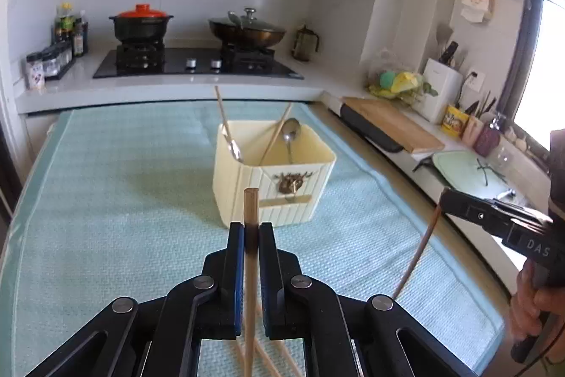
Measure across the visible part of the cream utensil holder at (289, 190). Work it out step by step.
Actual size ≈ 17.4 cm
Edges: (274, 121), (274, 225)
Size in the image = 225 - 121 = 104 px
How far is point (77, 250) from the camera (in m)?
0.306
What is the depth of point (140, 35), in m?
0.789
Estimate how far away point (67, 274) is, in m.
0.270
